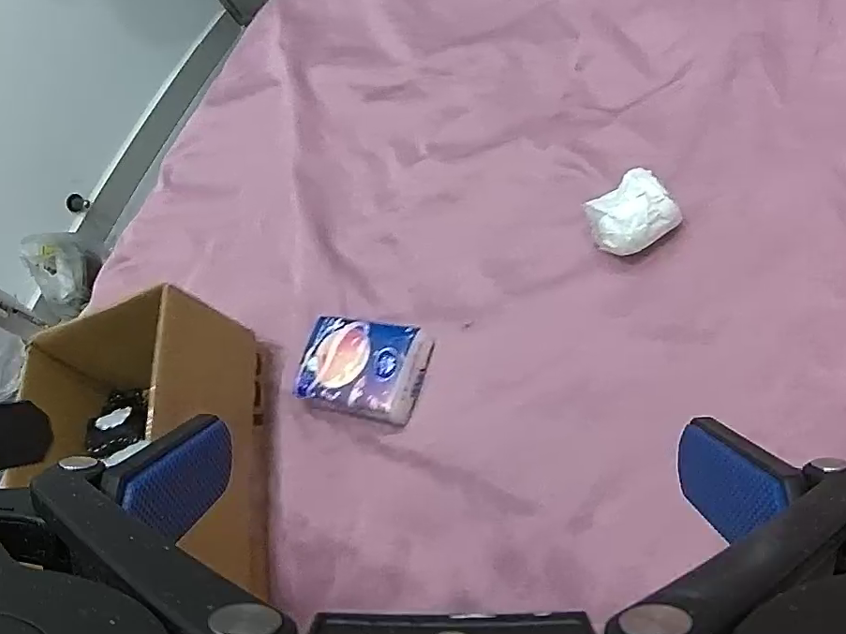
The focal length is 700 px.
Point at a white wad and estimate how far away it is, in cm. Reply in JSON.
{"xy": [631, 212], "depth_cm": 33.9}
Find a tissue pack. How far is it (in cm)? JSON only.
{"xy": [364, 371], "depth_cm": 37.3}
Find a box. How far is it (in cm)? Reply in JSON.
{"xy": [208, 357], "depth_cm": 36.9}
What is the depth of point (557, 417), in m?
0.327
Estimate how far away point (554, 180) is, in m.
0.410
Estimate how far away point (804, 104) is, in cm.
35.1
